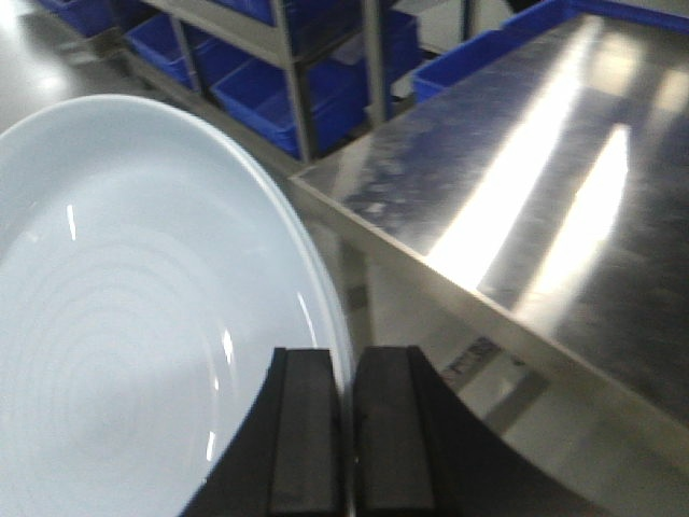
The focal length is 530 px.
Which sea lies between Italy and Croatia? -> The Adriatic Sea
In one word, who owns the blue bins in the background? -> Unknown
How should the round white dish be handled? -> Grip the rim gently and keep it steady.
closest to cam between the plate seen at [128, 324] and pixel [498, 289]? -> plate seen at [128, 324]
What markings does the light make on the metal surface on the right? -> It makes bright streaks across the shiny, dark-looking metal.
How much larger is the depth of pixel [407, 151] than that of the table seen at [560, 194] (inches)? Roughly is fine. Just the number. -> 4
Please give distance of pixel [498, 289] from pixel [112, 386]. Report lengths in inches. Roughly is fine. Just the number. -> 12
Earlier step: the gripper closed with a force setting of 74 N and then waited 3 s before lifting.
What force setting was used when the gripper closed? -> The gripper closed with a force setting of 74 N.
I'd like the distance from the camera to pixel [114, 332]. Report lengths in inches. Roughly is fine. Just the number. -> 8
